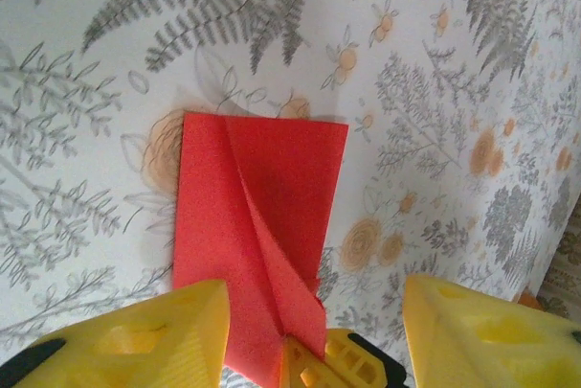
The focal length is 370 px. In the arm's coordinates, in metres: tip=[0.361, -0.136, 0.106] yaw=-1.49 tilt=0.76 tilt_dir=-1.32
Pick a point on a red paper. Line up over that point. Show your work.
Red paper: pixel (258, 177)
Going straight down, the gripper lands at: (169, 191)
Error right in the image ≈ 0.044 m
Error up in the image ≈ -0.005 m (measured in the arm's xy plane; from this camera angle, the point appears above the landing spot)
Image right, in the arm's axes = (cos(yaw), sin(yaw)) = (cos(-1.49), sin(-1.49)) = (0.081, -0.997)
Image up, in the arm's axes = (-sin(yaw), cos(yaw)) = (0.997, 0.081)
Move = error right * image right + error up * image up = 0.044 * (0.081, -0.997) + (-0.005) * (0.997, 0.081) = (-0.001, -0.044) m
New position = tip + move = (0.361, -0.136) + (-0.001, -0.044) = (0.360, -0.180) m
Length of the move = sqrt((-0.001)^2 + (-0.044)^2) = 0.044 m
Lined up before moving (within 0.02 m)? 0.044 >= 0.02, so no
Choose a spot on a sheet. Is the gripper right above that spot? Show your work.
Sheet: pixel (450, 42)
Going straight down, the gripper lands at: (169, 191)
Error right in the image ≈ 0.212 m
Error up in the image ≈ 0.053 m
Image right, in the arm's axes = (cos(yaw), sin(yaw)) = (cos(-1.49), sin(-1.49)) = (0.081, -0.997)
Image up, in the arm's axes = (-sin(yaw), cos(yaw)) = (0.997, 0.081)
Move = error right * image right + error up * image up = 0.212 * (0.081, -0.997) + 0.053 * (0.997, 0.081) = (0.070, -0.207) m
New position = tip + move = (0.361, -0.136) + (0.070, -0.207) = (0.431, -0.343) m
Length of the move = sqrt(0.070^2 + (-0.207)^2) = 0.219 m
Lined up (within 0.02 m)? 0.219 >= 0.02, so no
